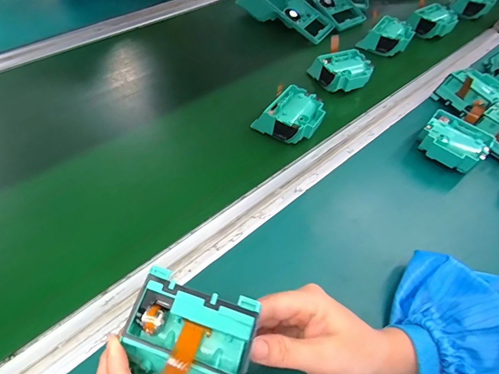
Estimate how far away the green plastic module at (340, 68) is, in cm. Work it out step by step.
Edges: (311, 77), (373, 66)
Physical size ≈ 9.8 cm
Apparent size = √((373 - 311)² + (77 - 66)²) = 63 px
Focal length ≈ 340 px
Distance from the camera = focal length × physical size / apparent size = 340 × 9.8 / 63 = 52.9 cm
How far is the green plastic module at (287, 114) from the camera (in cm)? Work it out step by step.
Edges: (313, 93), (273, 137)
Physical size ≈ 8.1 cm
Apparent size = √((313 - 273)² + (137 - 93)²) = 59 px
Distance from the camera = focal length × physical size / apparent size = 340 × 8.1 / 59 = 46.7 cm
